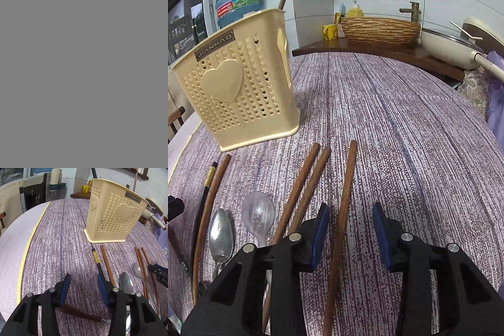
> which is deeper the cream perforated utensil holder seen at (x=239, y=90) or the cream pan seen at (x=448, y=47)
cream pan
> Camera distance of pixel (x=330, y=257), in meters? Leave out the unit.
0.110
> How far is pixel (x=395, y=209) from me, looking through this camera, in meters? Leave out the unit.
0.128
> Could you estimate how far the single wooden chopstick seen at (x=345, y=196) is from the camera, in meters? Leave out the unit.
0.140
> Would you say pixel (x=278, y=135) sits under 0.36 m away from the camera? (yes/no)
Yes.
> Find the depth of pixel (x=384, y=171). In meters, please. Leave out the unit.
0.152
